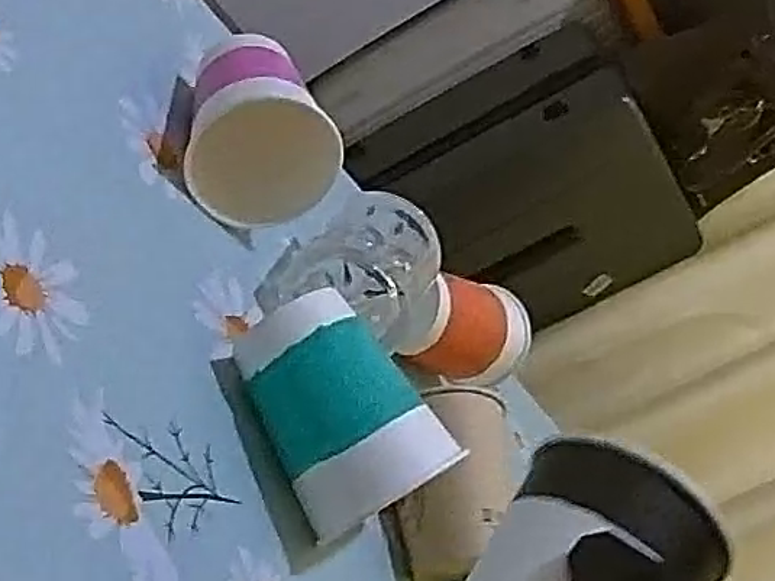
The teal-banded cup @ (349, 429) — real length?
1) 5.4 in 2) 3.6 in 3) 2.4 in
2) 3.6 in
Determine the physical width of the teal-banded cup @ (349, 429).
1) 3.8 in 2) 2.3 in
2) 2.3 in
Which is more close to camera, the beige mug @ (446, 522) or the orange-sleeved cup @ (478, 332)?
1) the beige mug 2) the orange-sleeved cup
1) the beige mug
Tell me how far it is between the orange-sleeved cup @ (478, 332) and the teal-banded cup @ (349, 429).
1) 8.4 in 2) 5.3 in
1) 8.4 in
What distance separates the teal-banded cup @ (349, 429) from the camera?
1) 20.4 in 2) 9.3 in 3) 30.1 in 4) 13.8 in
4) 13.8 in
